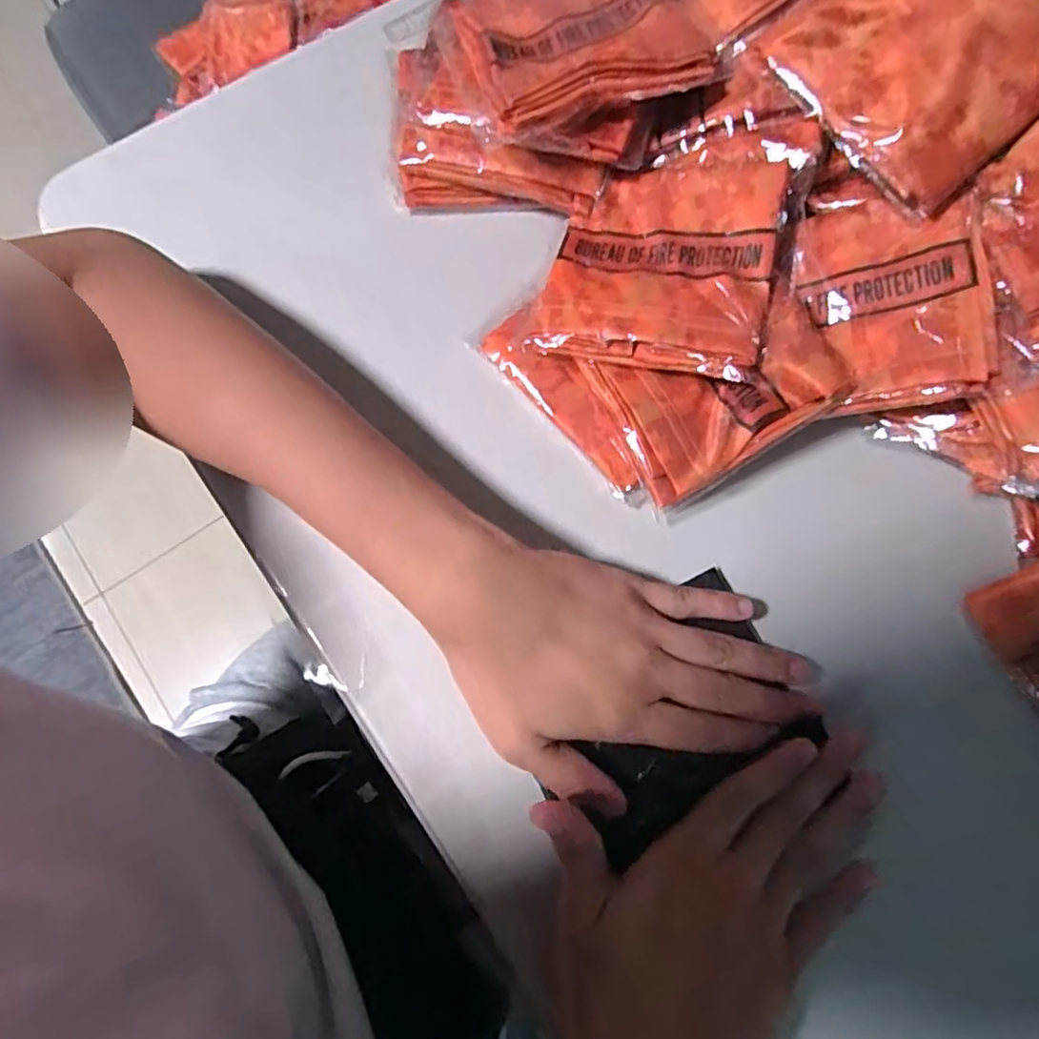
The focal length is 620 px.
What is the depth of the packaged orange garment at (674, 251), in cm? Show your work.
Endpoints: (803, 120), (726, 381)
True size ≈ 15.1 cm
Size in the image = √((803 - 726)² + (381 - 120)²) = 272 px
Depth = focal length · true size / size in the image = 620 · 15.1 / 272 = 34.4 cm
